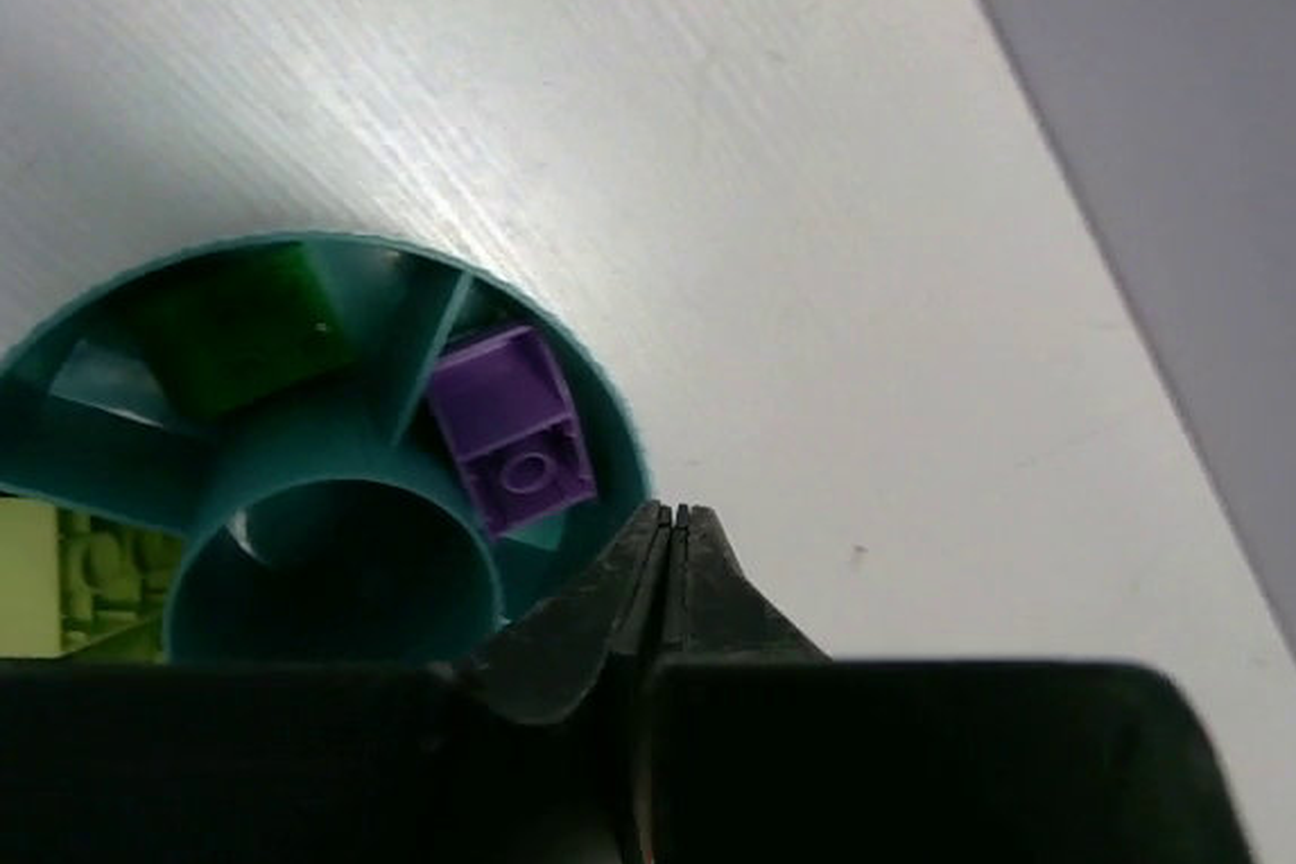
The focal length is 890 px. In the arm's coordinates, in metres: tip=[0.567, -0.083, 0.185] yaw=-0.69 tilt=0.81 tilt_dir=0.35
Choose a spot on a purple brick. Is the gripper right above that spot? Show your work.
Purple brick: pixel (500, 399)
Where the gripper would land: (532, 430)
Offset right in the image: about -0.006 m
Offset up in the image: about 0.008 m
Image right, in the arm's axes = (cos(yaw), sin(yaw)) = (cos(-0.69), sin(-0.69)) = (0.771, -0.637)
Image up, in the arm's axes = (-sin(yaw), cos(yaw)) = (0.637, 0.771)
Move = offset right * image right + offset up * image up = -0.006 * (0.771, -0.637) + 0.008 * (0.637, 0.771) = (0.000, 0.010) m
Target = tip + move = (0.567, -0.083) + (0.000, 0.010) = (0.567, -0.073) m
Length of the move = sqrt(0.000^2 + 0.010^2) = 0.010 m
Lined up (within 0.02 m)? 0.010 < 0.02, so yes
